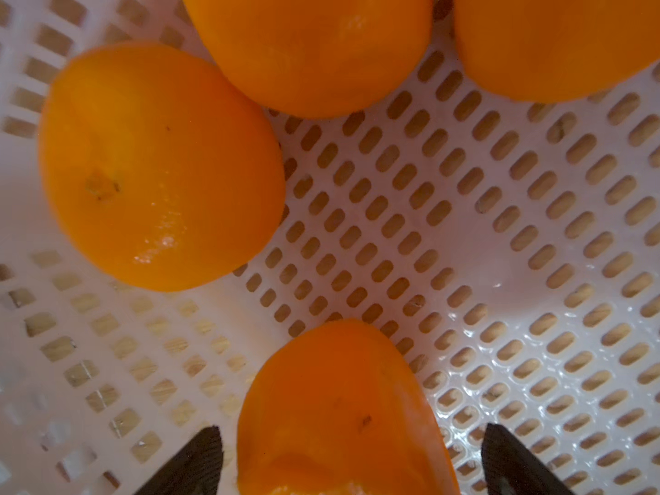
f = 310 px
In the image seen by the wrist camera, must the arm shift upward or downward to aim at the orange at [163, 172]? Tell me briefly. Move the hand up.
Should the end effector go left or right so it's aligned with the pale perforated basket at [566, 250]? Tell me briefly. Right!
Relative to the claw's center line in the wrist camera, how far up or down is the pale perforated basket at [566, 250] (metres)? Tell me briefly. Offset is 0.041 metres up.
left or right of the jaws: the orange at [163, 172]
Tell me briefly. Left.
Teleop check — nudging the hand 0.01 metres forward, would it still be short of the orange at [163, 172]? Yes or no? yes
